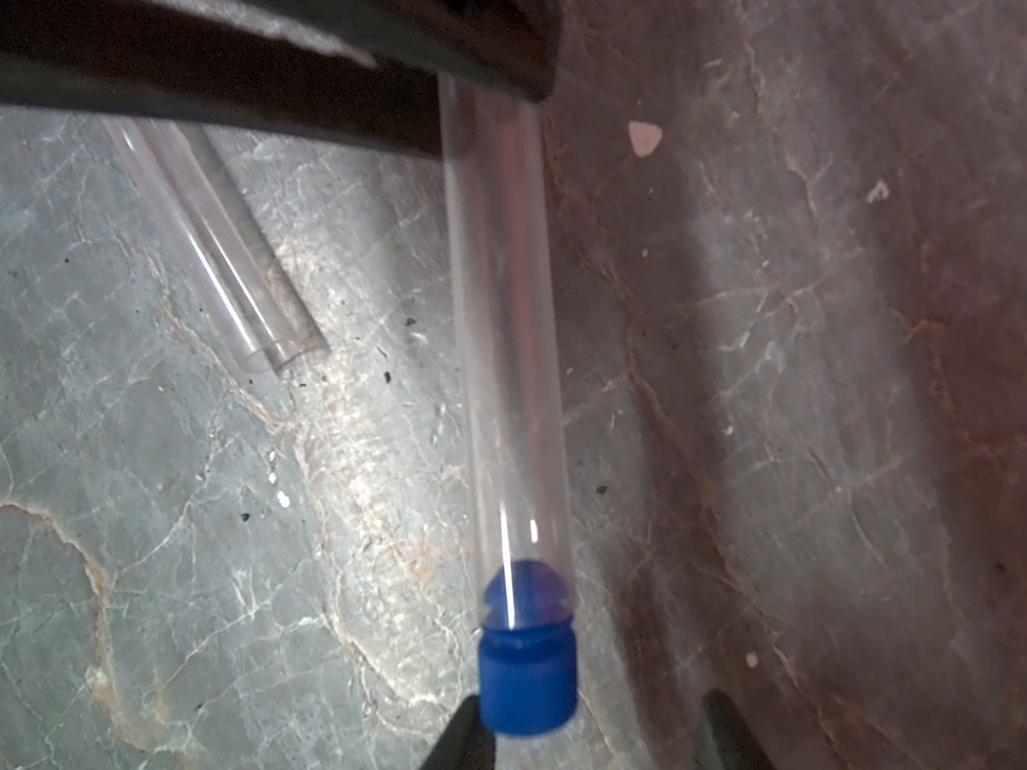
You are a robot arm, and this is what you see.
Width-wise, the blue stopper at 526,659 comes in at 1.4 cm.
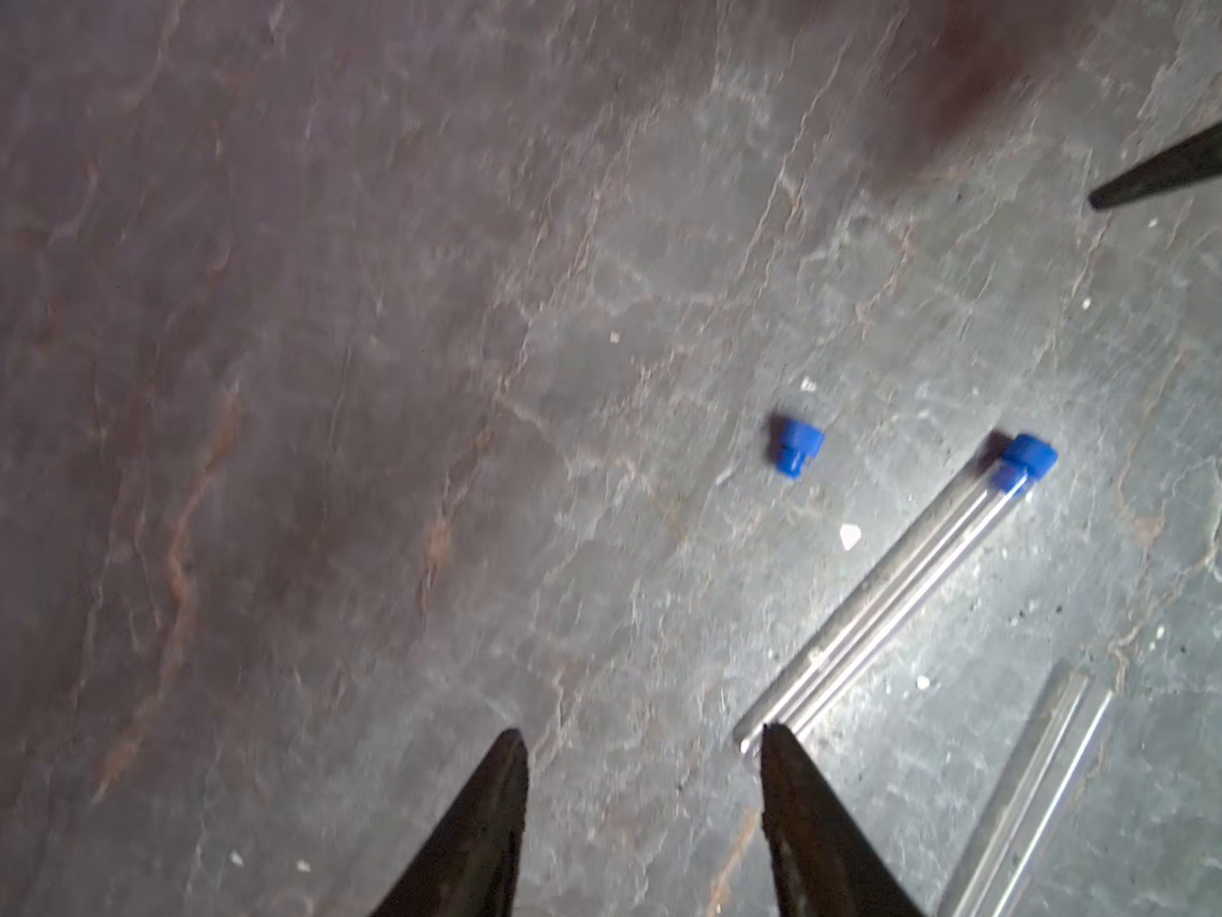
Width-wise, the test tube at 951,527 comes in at 2.2 cm.
